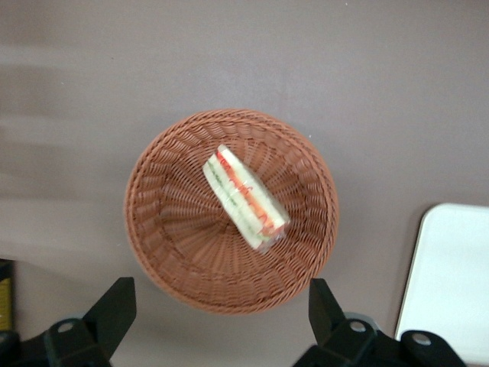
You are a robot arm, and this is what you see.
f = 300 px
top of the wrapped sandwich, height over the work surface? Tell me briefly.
It reaches 129 mm.
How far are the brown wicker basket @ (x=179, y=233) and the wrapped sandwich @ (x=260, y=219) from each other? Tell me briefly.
The distance is about 172 mm.
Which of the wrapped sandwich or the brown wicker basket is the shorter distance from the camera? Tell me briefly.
The wrapped sandwich is nearer.
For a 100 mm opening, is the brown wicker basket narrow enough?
no
